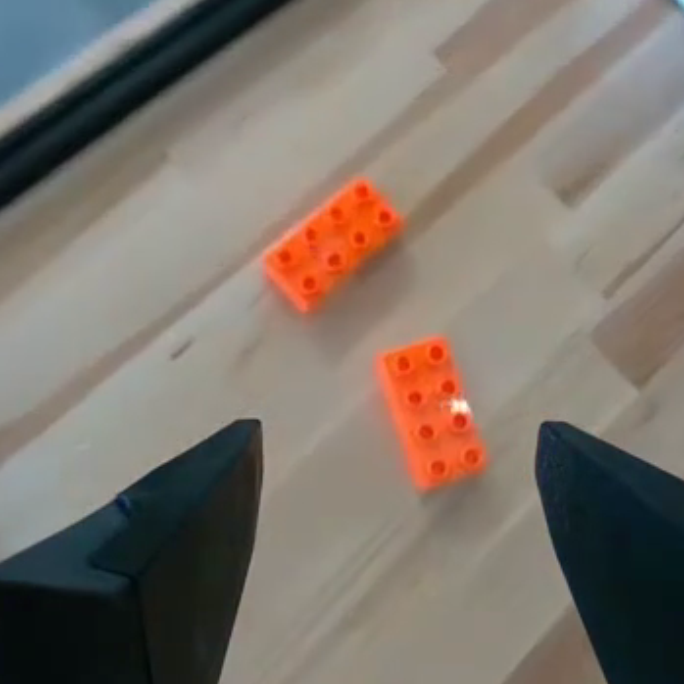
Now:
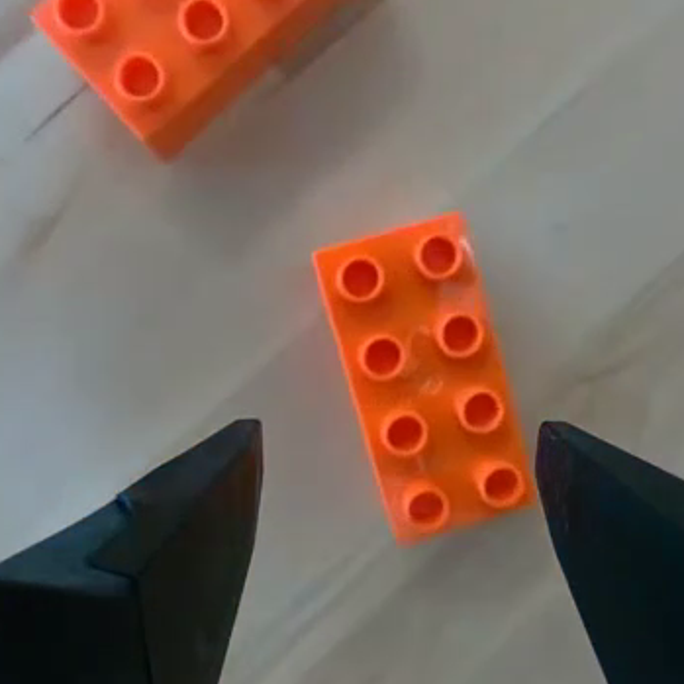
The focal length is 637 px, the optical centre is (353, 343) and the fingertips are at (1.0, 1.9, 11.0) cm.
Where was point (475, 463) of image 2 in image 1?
[458, 446]
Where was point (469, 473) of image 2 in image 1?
[456, 451]
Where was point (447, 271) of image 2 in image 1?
[440, 360]
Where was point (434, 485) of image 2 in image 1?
[440, 456]
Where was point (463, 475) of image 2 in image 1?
[453, 452]
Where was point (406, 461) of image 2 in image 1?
[428, 445]
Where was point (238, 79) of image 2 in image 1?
[343, 282]
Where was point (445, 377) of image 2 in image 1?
[443, 407]
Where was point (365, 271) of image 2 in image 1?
[404, 361]
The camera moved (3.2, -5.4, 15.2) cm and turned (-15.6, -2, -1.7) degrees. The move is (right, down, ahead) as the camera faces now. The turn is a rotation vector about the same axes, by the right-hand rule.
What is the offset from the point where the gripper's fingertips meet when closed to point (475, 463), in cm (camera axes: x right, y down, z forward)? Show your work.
Same point in image 1: (458, 446)
Lens distortion: small
Corrected for the turn = (458, 446) rotated by (15.6, 2, 1.7) degrees = (480, 275)
Disparity in y = 275 - 463 = -188 px
Pixels from centre = 275 - 343 = -68 px
Depth = (focal length * move down - pixels from centre * move ahead) / disparity = (637 * (-5.4) - (-68) * 15.2) / (-188) = (-3439.8 - (-1033.6)) / (-188) = -2406.2 / (-188) = 12.8 cm
Right of the camera = (x - centre x) * depth / focal length = (475 - 353) * 12.8 / 637 = 2.5 cm
Down from the camera = (y - centre y) * depth / focal length = (463 - 343) * 12.8 / 637 = 2.4 cm
Offset = (right, down, depth) - fingertips = (2.5, 2.4, 12.8) - (1.0, 1.9, 11.0) = (1.5, 0.5, 1.8) cm
Between the fingers? no
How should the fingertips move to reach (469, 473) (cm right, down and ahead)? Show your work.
Same point in image 1: (456, 451)
Lens distortion: small
Corrected for the turn = (456, 451) rotated by (15.6, 2, 1.7) degrees = (477, 280)
Disparity in y = 280 - 473 = -193 px
Pixels from centre = 280 - 343 = -63 px
Depth = (focal length * move down - pixels from centre * move ahead) / disparity = (637 * (-5.4) - (-63) * 15.2) / (-193) = (-3439.8 - (-957.6)) / (-193) = -2482.2 / (-193) = 12.9 cm
Right of the camera = (x - centre x) * depth / focal length = (469 - 353) * 12.9 / 637 = 2.3 cm
Down from the camera = (y - centre y) * depth / focal length = (473 - 343) * 12.9 / 637 = 2.6 cm
Offset = (right, down, depth) - fingertips = (2.3, 2.6, 12.9) - (1.0, 1.9, 11.0) = (1.3, 0.7, 1.9) cm
Between the fingers? maybe
